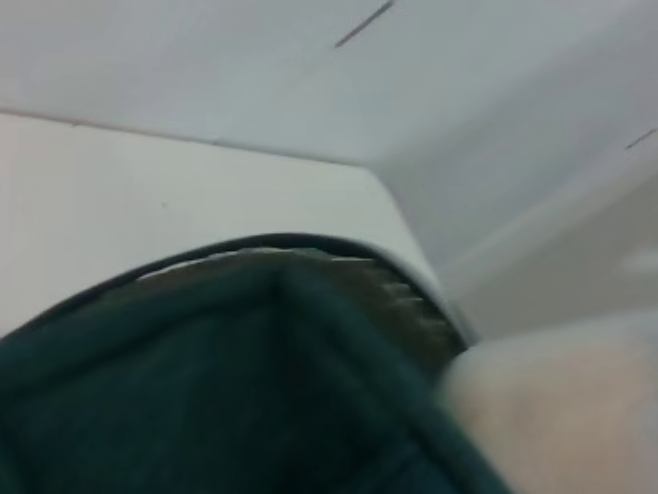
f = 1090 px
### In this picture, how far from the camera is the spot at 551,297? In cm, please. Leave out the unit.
155.8

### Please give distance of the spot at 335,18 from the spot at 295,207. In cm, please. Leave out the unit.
17.6

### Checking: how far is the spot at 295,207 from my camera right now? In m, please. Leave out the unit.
0.759

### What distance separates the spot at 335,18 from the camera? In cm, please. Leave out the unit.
61.7

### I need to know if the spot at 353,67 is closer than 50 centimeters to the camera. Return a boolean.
False

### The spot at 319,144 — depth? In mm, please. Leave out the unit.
800

